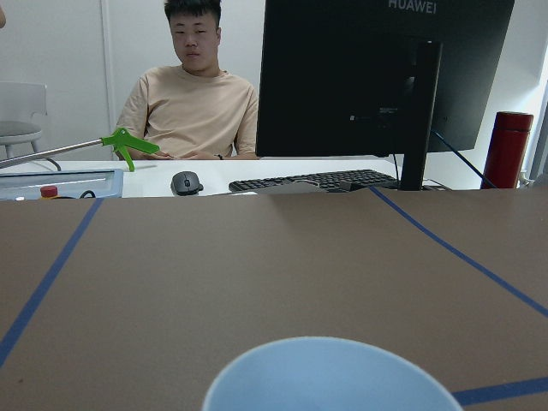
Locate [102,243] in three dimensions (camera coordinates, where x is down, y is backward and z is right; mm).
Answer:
(41, -414, -180)

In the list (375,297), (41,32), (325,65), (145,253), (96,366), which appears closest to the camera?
(96,366)

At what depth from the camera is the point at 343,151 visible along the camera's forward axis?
74.4 cm

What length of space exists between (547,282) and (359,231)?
19.2cm

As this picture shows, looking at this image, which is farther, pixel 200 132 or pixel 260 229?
pixel 200 132

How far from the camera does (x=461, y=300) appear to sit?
33.8 cm

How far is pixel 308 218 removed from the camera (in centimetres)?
51.2

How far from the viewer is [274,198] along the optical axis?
0.585 m

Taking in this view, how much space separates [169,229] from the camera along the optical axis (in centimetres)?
45.8

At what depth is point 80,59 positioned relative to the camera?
2.103 metres

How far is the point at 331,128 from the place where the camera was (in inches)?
28.15

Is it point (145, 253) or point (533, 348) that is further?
point (145, 253)

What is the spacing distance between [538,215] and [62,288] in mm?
606

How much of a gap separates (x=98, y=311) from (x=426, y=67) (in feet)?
2.015

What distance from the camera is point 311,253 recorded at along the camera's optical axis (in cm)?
41.3

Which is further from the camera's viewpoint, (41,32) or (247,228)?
(41,32)

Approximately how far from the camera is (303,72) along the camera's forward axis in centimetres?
65.7

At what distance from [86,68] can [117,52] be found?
187 mm

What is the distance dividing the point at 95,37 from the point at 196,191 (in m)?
1.648

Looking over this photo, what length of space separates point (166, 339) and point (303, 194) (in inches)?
14.52

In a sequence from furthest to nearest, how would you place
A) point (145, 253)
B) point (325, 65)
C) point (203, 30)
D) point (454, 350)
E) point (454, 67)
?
point (203, 30), point (454, 67), point (325, 65), point (145, 253), point (454, 350)

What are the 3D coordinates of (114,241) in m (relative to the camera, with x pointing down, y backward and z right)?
(0.040, -0.420, -0.170)

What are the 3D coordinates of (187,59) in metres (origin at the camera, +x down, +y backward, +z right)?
(-0.534, -1.457, -0.321)
